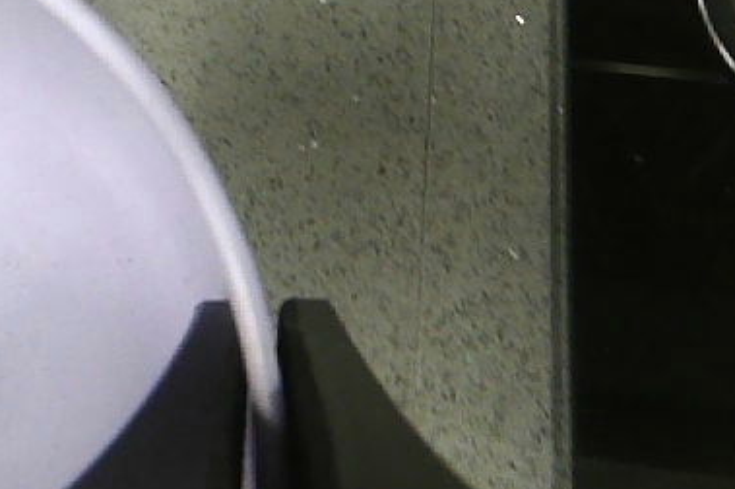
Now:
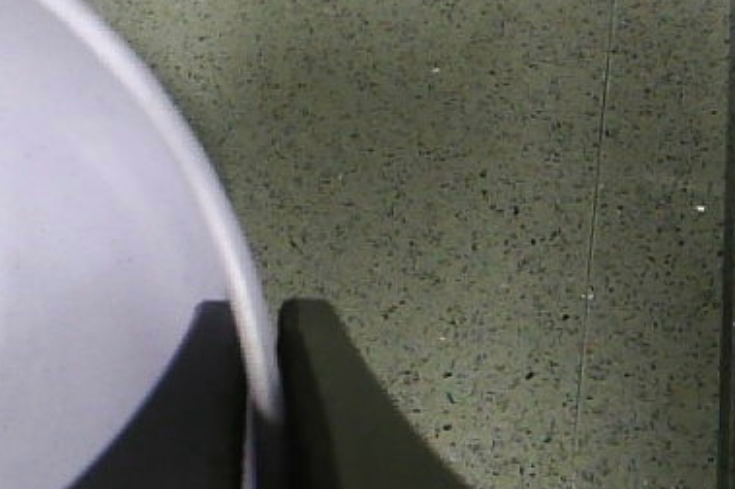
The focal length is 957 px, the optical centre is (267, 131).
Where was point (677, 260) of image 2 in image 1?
[508, 60]
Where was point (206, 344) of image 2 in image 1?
on the gripper
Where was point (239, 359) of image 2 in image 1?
on the gripper
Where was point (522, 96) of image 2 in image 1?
out of view
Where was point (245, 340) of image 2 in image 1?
on the gripper
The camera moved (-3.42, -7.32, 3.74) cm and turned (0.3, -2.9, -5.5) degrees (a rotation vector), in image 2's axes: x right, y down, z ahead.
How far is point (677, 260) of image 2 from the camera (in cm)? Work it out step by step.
Same point in image 1: (508, 60)
Lens distortion: small
With the camera's turn undone = (508, 60) rotated by (-0.3, 2.9, 5.5) degrees = (566, 90)
Parallax in y = 90 − 260 = -170 px
Pixels from centre = 90 − 131 = -41 px
Depth = (focal length × move down − pixels from centre × move ahead) ÷ parallax = (957 × (-7.32) − (-41) × 3.74) ÷ (-170) = (-7005.24 − (-153.34)) ÷ (-170) = -6851.9 ÷ (-170) = 40.3 cm
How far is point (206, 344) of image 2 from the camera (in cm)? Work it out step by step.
Same point in image 1: it moves with the camera, so can't triangulate
Depth ≈ 10.2 cm
